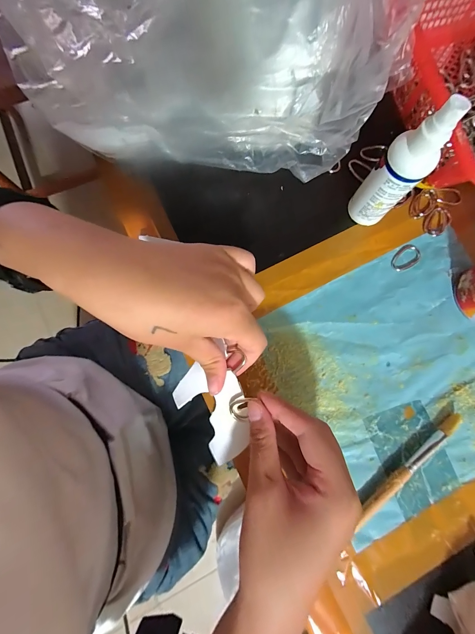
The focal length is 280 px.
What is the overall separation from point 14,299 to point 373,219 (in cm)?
126.3

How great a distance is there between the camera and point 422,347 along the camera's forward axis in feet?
0.895

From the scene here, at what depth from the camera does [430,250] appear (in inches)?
11.42

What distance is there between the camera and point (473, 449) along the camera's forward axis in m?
0.255

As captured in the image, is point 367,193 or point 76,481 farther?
point 367,193

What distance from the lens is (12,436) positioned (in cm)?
18.6

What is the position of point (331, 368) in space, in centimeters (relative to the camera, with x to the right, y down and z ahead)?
(9.1, 4.9, 26.9)

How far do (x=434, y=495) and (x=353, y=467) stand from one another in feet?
0.241

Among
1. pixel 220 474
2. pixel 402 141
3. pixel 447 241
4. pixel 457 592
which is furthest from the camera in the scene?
pixel 220 474

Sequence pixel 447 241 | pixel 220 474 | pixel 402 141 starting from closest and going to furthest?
1. pixel 402 141
2. pixel 447 241
3. pixel 220 474

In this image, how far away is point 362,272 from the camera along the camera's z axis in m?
0.286

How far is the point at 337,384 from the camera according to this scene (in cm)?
26.7

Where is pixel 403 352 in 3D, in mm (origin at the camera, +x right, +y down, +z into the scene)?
(163, 34, 272)

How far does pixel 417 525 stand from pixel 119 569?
0.958ft

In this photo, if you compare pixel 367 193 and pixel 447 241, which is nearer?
pixel 367 193

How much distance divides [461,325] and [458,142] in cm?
16.8

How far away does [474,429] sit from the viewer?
255 millimetres

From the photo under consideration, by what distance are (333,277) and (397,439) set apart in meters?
0.164

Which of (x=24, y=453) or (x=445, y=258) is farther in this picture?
(x=445, y=258)

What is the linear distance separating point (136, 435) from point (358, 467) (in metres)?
0.235

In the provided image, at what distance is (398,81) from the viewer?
0.783ft

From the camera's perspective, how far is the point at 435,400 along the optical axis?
0.864ft

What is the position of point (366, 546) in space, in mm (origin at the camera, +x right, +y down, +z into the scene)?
(112, 199, 247)
